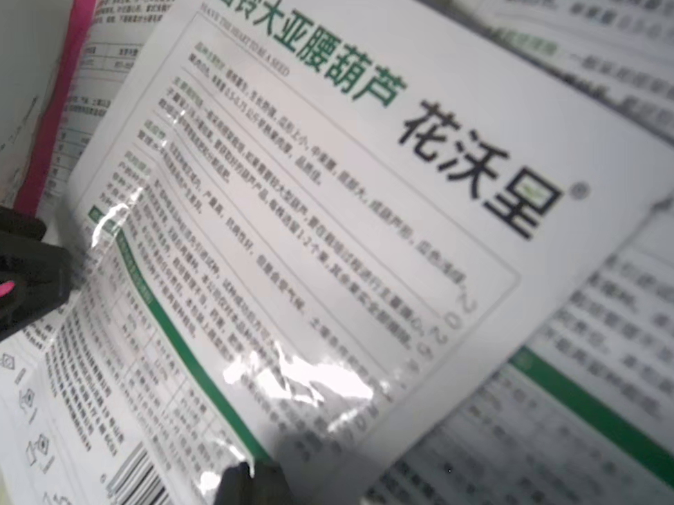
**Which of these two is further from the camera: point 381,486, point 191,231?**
Point 191,231 sits farther back.

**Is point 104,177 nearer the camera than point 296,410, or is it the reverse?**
Closer: point 296,410

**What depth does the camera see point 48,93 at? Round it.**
About 17 cm.

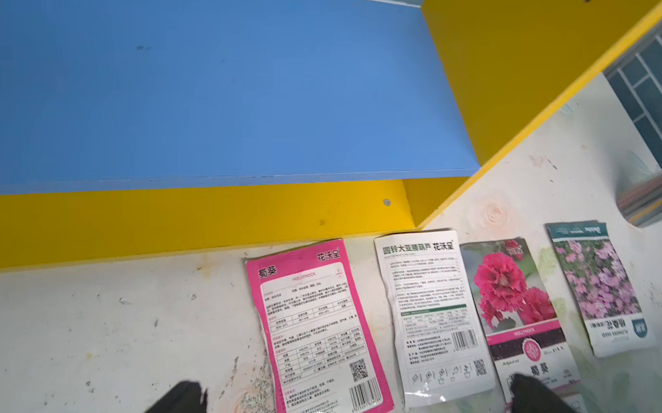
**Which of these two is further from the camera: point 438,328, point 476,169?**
Point 438,328 sits farther back.

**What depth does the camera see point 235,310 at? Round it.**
About 33 cm.

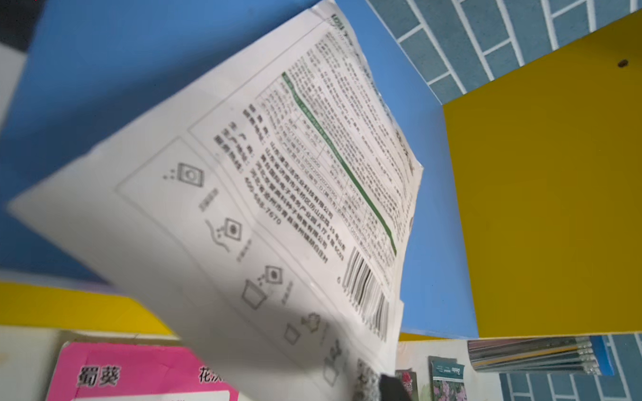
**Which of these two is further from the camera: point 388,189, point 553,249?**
Point 553,249 sits farther back.

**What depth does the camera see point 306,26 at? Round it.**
About 14 cm.

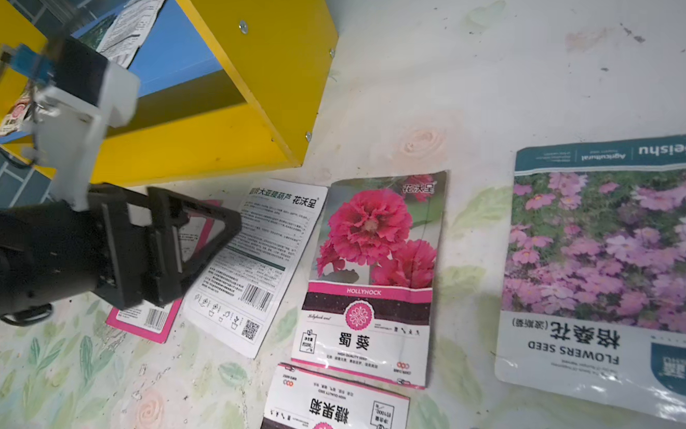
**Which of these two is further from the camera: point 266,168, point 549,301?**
Point 266,168 sits farther back.

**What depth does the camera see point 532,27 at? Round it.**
About 37 cm.

